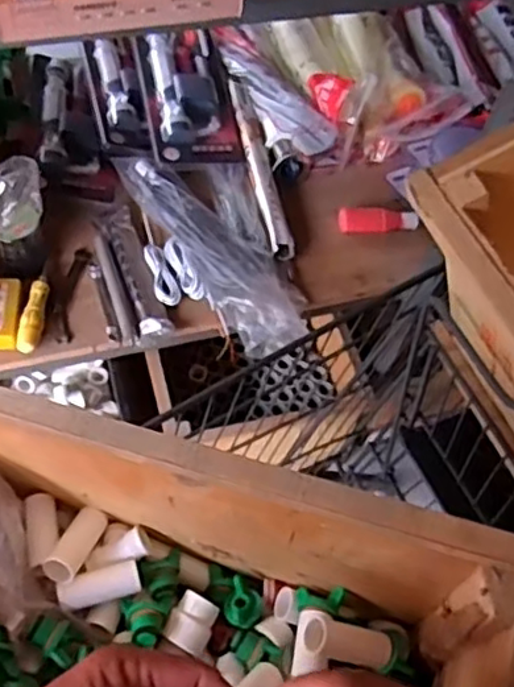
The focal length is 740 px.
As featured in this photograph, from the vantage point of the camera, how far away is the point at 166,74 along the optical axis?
121.0 cm

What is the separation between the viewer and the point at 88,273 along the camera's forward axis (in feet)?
3.41

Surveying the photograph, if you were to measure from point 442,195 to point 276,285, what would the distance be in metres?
0.55

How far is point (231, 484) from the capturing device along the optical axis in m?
0.38

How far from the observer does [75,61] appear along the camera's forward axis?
50.12 inches

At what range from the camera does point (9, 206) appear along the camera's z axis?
933 millimetres

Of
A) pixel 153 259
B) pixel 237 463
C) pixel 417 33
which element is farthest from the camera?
pixel 417 33

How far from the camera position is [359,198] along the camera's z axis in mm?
1187

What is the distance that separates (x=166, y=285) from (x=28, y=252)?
19.0 centimetres

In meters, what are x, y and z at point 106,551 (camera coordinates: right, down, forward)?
(-0.108, 0.149, 0.523)

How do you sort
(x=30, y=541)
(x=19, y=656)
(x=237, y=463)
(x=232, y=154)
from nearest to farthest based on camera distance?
(x=237, y=463)
(x=19, y=656)
(x=30, y=541)
(x=232, y=154)

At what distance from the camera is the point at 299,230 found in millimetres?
1147

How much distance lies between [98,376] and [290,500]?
97.4 cm

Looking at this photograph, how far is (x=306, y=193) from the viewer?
118.5 cm

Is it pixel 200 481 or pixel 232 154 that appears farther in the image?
pixel 232 154

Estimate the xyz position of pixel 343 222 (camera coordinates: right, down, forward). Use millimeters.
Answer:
(132, -186, 1158)

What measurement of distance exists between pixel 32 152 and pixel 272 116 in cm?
38.4

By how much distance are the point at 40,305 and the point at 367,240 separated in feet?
1.60

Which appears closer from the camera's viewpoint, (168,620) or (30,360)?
(168,620)

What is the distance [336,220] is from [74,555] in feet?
2.54

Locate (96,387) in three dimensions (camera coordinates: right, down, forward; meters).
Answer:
(-0.280, 0.076, 1.287)

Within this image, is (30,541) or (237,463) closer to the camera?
(237,463)

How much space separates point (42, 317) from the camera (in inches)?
38.09
